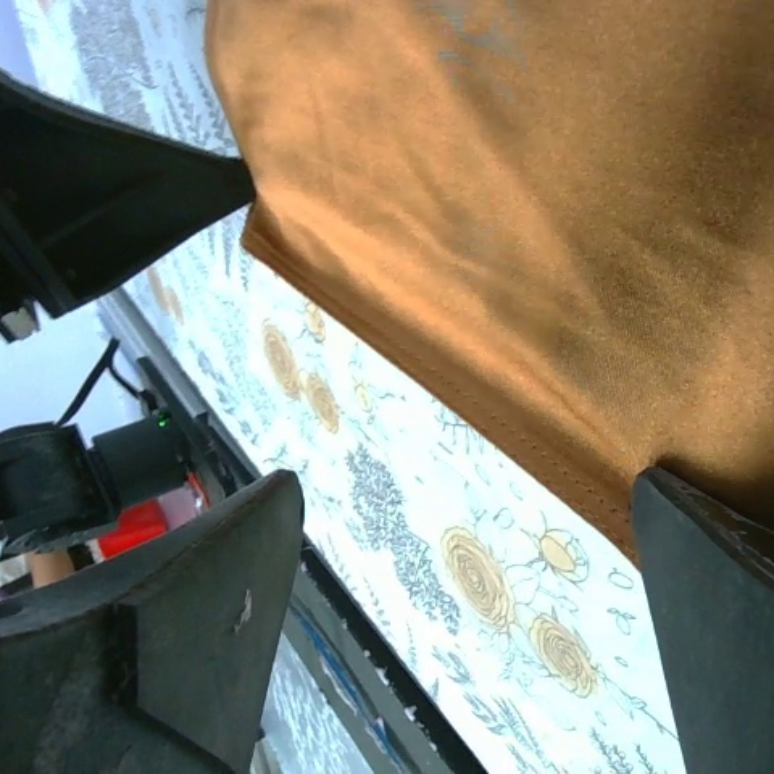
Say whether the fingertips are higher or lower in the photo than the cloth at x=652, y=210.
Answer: In the photo, the fingertips appear lower than the cloth at x=652, y=210.
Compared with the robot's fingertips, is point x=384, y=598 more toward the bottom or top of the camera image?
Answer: Point x=384, y=598 is nearer the bottom of the camera image than the robot's fingertips.
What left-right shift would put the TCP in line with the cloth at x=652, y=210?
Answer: Looks like 3.3 cm to the right.
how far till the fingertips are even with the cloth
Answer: I'd say 2.3 cm.
